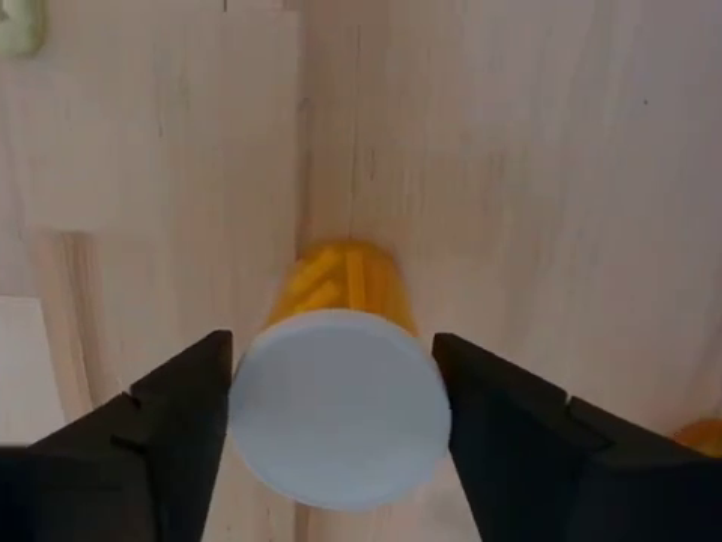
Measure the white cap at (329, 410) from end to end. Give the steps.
Physical size ≈ 3.8 cm
Opposite edges: (230, 410), (448, 410)
Size in pixels = 448 - 230 = 218 px
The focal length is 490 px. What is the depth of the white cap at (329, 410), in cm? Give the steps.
Depth = focal length × physical size / size in pixels = 490 × 3.8 / 218 = 8.5 cm
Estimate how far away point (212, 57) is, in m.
0.131
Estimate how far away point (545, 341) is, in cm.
13.6
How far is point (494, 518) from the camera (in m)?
0.079
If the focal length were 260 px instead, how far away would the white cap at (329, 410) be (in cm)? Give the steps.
Depth = focal length × physical size / size in pixels = 260 × 3.8 / 218 = 4.5 cm
